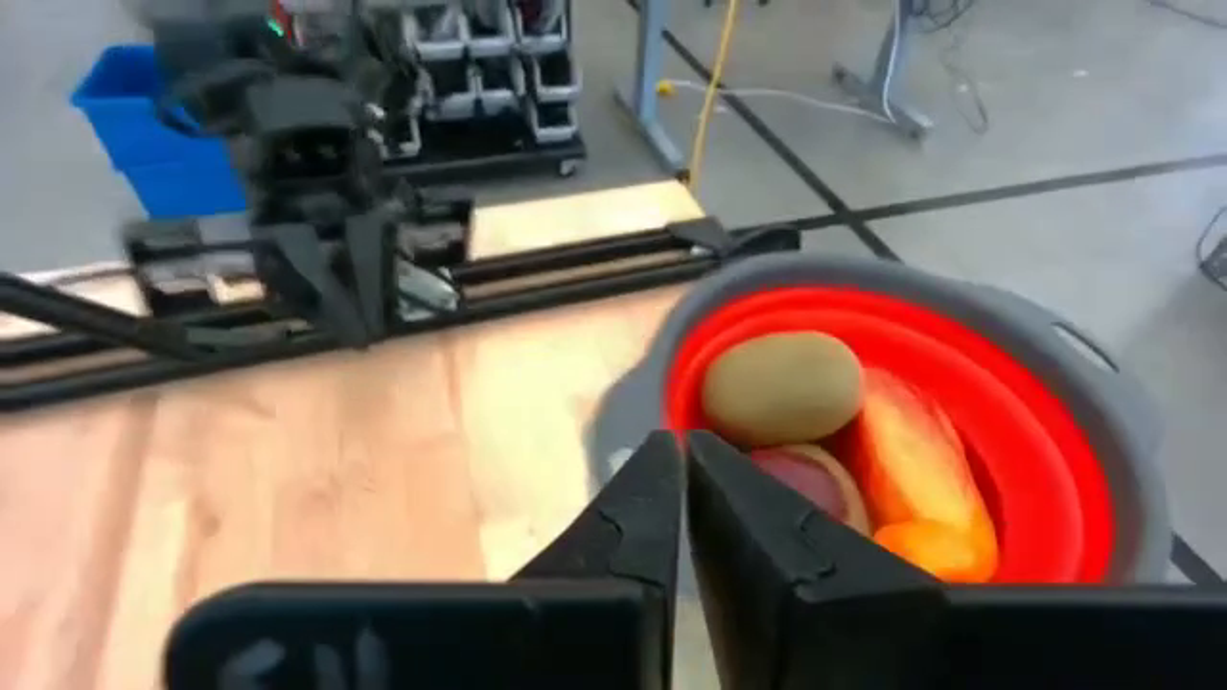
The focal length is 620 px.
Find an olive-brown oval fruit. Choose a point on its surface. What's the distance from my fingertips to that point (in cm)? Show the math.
Where the fingertips would meet: at (676, 452), depth ≈ 10.9 cm
Olive-brown oval fruit: at (781, 382), depth ≈ 26.5 cm
Ahead = object depth - fingertip depth = 26.5 - 10.9 = 15.6 cm
Right of the fingertips ≈ 6.0 cm
Down from the fingertips ≈ -0.4 cm
Distance = √(ahead² + right² + down²) = √(15.6² + 6.0² + (-0.4)²) = 16.7 cm
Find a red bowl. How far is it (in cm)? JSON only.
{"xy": [1038, 470], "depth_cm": 27.2}
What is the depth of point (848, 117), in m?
2.848
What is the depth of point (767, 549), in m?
0.064
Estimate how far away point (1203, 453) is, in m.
1.619
